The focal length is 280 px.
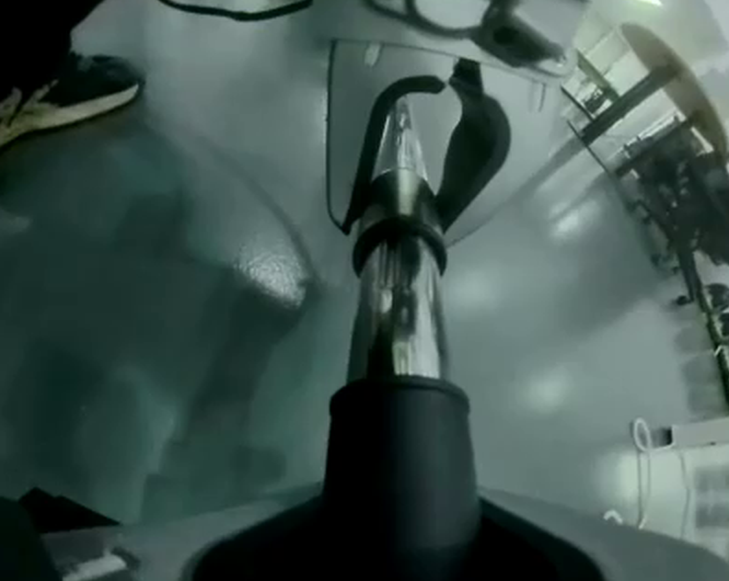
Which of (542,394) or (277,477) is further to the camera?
(542,394)

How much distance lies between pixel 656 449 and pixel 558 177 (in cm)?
79.7

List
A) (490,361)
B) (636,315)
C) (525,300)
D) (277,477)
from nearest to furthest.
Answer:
(277,477) → (490,361) → (525,300) → (636,315)

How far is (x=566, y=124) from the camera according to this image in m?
1.408

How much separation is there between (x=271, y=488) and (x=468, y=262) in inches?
12.99

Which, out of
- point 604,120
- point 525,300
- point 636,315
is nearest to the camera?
point 525,300

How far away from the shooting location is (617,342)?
1.437 ft

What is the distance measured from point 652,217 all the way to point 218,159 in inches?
82.76

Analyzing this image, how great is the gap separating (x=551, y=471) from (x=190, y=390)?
38.8cm

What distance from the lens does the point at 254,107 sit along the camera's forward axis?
34.5 centimetres

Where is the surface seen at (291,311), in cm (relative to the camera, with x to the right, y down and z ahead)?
(-6.3, 1.7, 23.9)

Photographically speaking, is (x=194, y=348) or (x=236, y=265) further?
(x=236, y=265)

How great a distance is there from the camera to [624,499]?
0.253m

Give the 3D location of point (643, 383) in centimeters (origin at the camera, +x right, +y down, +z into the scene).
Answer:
(64.1, 18.8, 42.4)

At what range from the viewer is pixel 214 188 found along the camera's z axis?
27.0 centimetres

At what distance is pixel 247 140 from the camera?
1.029 feet

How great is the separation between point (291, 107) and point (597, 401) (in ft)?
2.111

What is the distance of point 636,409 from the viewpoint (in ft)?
1.207

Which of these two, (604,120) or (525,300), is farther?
(604,120)

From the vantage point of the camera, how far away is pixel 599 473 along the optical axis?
0.262 meters

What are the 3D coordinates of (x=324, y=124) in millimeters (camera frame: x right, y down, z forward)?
(-59, -233, 374)

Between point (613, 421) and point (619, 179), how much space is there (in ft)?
6.861

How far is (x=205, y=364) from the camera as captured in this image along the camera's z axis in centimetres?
19.7
